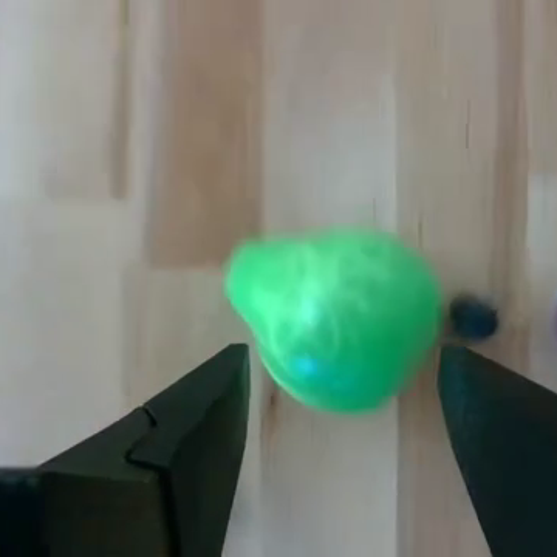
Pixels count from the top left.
I need the approach-axis distance from the fingertips to the small dark bead at <475, 316>. [centimeters] No need to be exact.
Answer:
5 centimeters
How far left/right must the TCP travel to sit in line with the small dark bead at <475, 316>? [centimeters] No need to be exact.
Answer:
4 centimeters to the right
